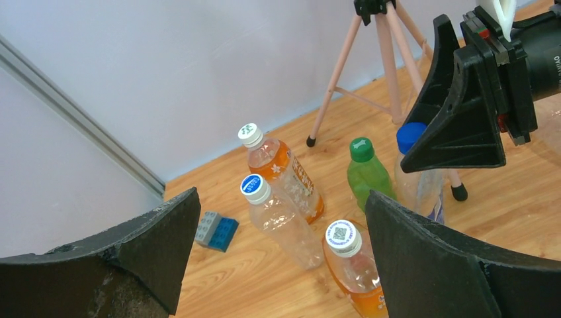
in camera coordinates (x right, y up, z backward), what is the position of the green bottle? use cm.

11.2, -1.5, -39.3

